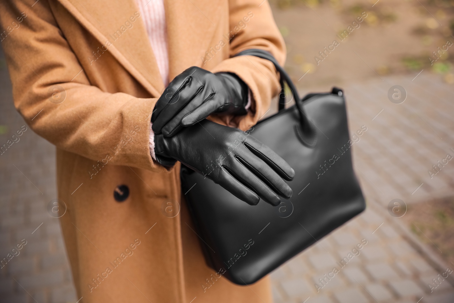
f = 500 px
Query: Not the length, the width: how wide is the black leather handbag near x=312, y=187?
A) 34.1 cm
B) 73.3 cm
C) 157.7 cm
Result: A)
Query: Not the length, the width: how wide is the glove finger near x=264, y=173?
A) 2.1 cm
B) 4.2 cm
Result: A)
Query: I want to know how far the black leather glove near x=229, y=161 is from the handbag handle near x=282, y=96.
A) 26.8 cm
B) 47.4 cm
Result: A)
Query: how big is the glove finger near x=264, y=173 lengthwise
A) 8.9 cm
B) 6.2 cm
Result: A)
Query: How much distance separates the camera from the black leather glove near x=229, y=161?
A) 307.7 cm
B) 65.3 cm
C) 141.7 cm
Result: B)
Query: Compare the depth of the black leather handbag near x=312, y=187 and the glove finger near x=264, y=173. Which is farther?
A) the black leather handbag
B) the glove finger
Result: A)
